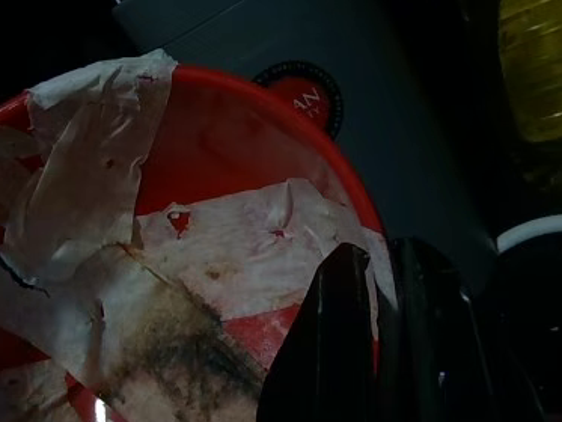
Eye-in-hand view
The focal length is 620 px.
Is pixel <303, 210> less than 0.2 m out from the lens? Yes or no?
yes
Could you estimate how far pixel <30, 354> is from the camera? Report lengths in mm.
165 mm
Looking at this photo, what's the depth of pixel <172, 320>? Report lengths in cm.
15.5 cm
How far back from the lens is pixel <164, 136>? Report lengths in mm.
139 mm
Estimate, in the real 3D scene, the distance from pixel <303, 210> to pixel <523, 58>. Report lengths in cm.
27.9 cm
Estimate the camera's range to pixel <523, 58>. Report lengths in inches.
14.0 in
